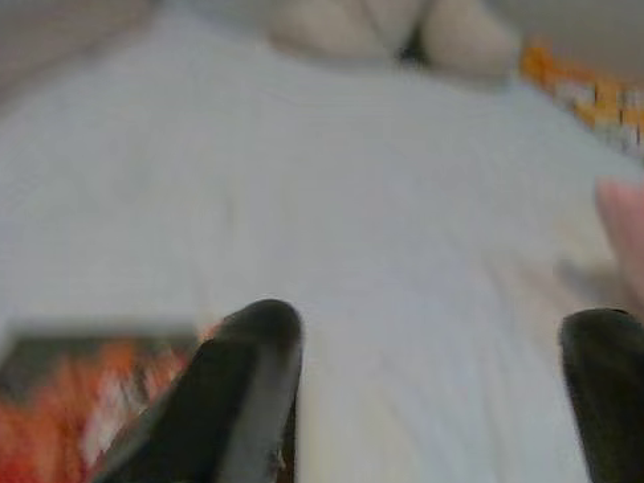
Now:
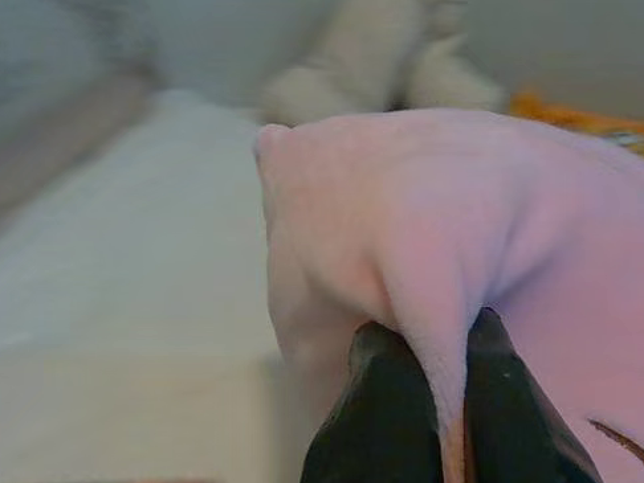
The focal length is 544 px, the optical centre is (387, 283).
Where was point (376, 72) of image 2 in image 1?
[396, 5]
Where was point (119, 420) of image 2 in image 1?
[156, 279]
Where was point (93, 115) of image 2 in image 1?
[95, 14]
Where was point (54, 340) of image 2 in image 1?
[74, 203]
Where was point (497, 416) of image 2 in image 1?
on the gripper
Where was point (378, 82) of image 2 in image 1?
[397, 17]
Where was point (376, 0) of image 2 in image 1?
out of view
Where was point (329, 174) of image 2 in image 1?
out of view
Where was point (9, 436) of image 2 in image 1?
[36, 280]
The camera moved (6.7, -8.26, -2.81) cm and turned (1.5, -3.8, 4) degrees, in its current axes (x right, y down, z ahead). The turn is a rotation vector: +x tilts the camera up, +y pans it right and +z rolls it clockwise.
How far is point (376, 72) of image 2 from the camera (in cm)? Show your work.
In image 1: (396, 5)
Lens distortion: small
With the camera's turn undone = (396, 5) rotated by (-1.5, 3.8, -4) degrees = (413, 21)
Parallax in y = 21 - 72 = -51 px
Pixels from centre = 21 - 283 = -262 px
Depth = (focal length · move down - pixels from centre · move ahead) / parallax = (544 · (-8.26) - (-262) · (-2.81)) / (-51) = (-4493.44 - 736.22) / (-51) = -5229.66 / (-51) = 102.5 cm
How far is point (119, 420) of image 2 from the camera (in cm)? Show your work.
In image 1: (156, 279)
Lens distortion: small
With the camera's turn undone = (156, 279) rotated by (-1.5, 3.8, -4) degrees = (198, 308)
Parallax in y = 308 - 420 = -112 px
Pixels from centre = 308 - 283 = 25 px
Depth = (focal length · move down - pixels from centre · move ahead) / parallax = (544 · (-8.26) - 25 · (-2.81)) / (-112) = (-4493.44 - (-70.25)) / (-112) = -4423.19 / (-112) = 39.5 cm
